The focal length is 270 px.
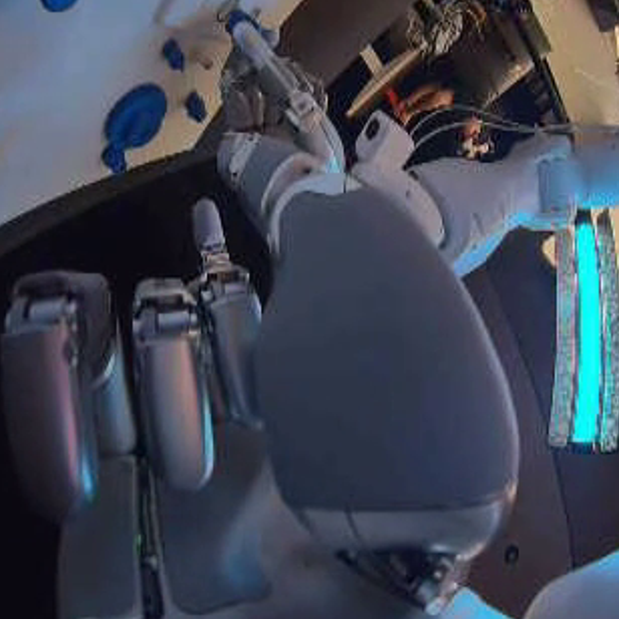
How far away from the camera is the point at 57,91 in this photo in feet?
0.322

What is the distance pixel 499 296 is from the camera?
2037 millimetres

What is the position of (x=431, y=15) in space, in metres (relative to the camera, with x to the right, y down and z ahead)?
(0.593, -1.037, 0.859)

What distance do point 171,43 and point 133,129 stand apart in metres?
0.069

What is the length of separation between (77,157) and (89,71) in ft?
0.268

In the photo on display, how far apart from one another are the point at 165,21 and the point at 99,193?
0.685 feet

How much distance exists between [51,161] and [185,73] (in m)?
0.138

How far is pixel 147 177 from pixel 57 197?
163 millimetres

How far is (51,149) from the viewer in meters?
0.129

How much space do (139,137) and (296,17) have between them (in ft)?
0.699

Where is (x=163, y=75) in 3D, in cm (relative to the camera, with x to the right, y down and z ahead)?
(-12.4, -15.8, 17.2)

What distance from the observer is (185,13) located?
123 mm

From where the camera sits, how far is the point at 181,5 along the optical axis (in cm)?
11.5

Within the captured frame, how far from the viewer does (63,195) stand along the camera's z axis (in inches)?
7.32

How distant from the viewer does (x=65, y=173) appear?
16.3 centimetres

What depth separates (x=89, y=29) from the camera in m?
0.084

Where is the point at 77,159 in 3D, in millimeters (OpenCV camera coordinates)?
(-203, -98, 165)

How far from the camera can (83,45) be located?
0.293ft
